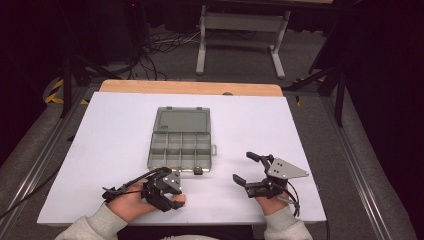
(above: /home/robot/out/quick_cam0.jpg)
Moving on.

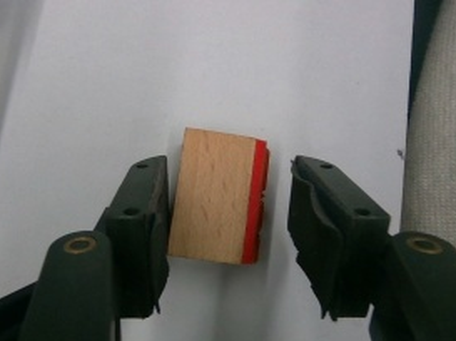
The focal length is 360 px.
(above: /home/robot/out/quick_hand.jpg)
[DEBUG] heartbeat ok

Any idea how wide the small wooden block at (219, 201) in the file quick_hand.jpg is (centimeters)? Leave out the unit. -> 2.5
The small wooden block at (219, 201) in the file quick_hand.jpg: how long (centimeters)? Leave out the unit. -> 3.6
